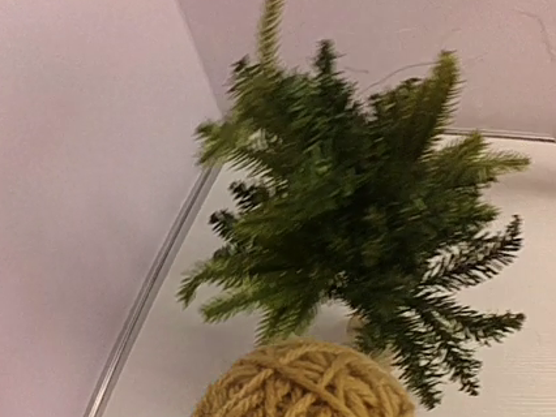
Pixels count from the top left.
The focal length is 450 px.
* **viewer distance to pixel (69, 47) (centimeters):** 53.6
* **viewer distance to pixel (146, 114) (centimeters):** 70.5
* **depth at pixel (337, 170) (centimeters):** 25.8
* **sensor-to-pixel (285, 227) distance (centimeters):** 26.5
